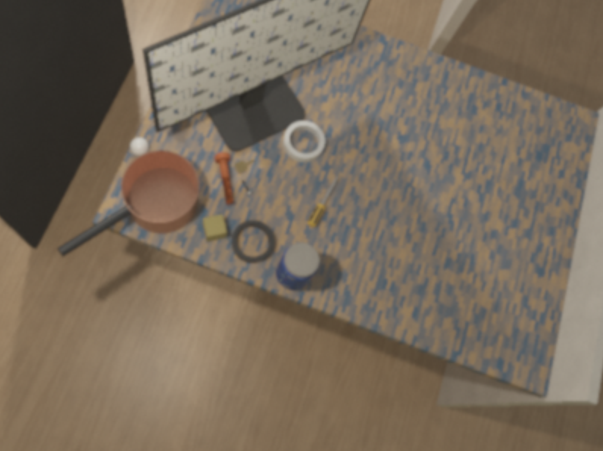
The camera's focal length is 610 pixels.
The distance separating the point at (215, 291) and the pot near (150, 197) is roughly 0.70 m.
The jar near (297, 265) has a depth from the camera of 1.26 m.
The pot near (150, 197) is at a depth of 1.39 m.
